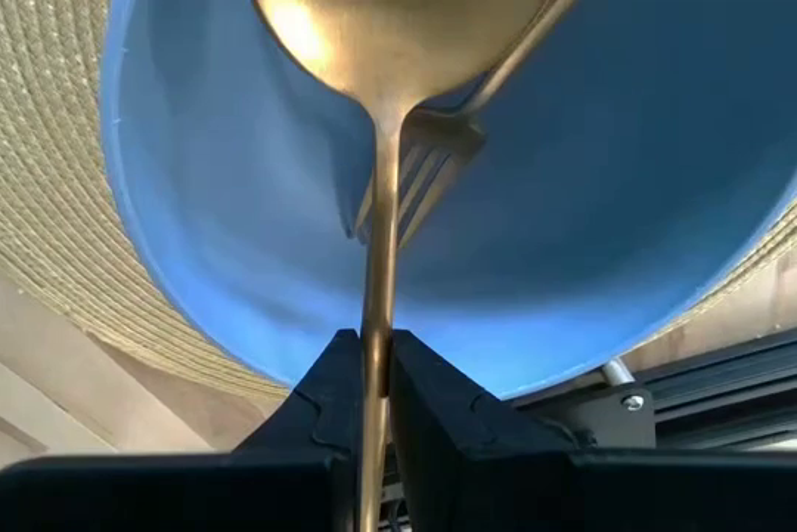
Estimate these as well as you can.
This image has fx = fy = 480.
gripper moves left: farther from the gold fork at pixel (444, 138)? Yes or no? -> Yes.
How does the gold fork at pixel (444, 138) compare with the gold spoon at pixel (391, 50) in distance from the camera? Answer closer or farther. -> Farther.
